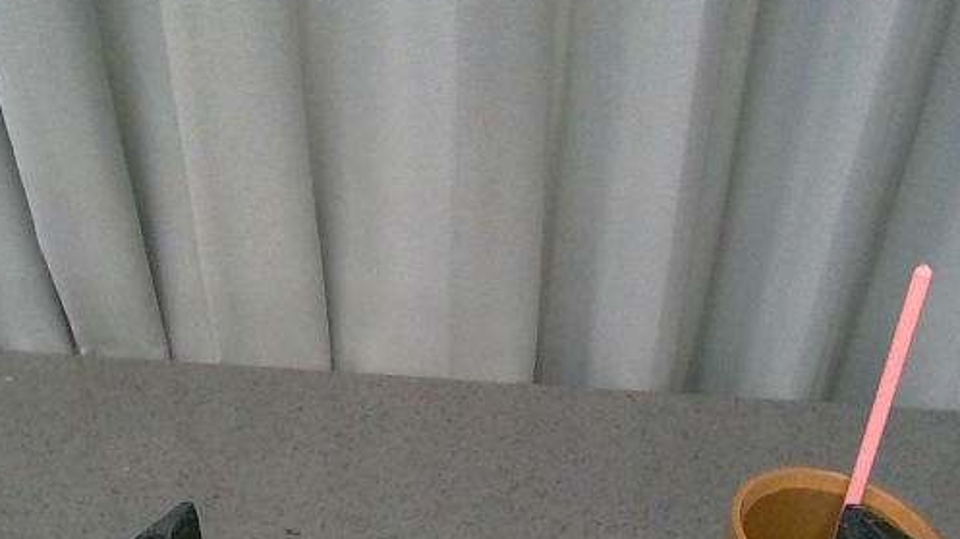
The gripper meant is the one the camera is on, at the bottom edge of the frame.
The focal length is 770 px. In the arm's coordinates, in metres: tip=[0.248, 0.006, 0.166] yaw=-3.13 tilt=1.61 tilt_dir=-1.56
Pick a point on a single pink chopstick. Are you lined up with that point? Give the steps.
Single pink chopstick: at (883, 406)
Spot straight below the gripper: below the image
Offset right in the image ≈ 0.173 m
Offset up in the image ≈ 0.195 m
Image right, in the arm's axes = (cos(yaw), sin(yaw)) = (cos(-3.13), sin(-3.13)) = (-1.000, -0.012)
Image up, in the arm's axes = (-sin(yaw), cos(yaw)) = (0.012, -1.000)
Move = offset right × image right + offset up × image up = 0.173 × (-1.000, -0.012) + 0.195 × (0.012, -1.000) = (-0.171, -0.197) m
Goal = tip + move = (0.248, 0.006) + (-0.171, -0.197) = (0.077, -0.191) m
Length of the move = √((-0.171)² + (-0.197)²) = 0.261 m
Lined up (within 0.02 m)? 0.261 ≥ 0.02, so no
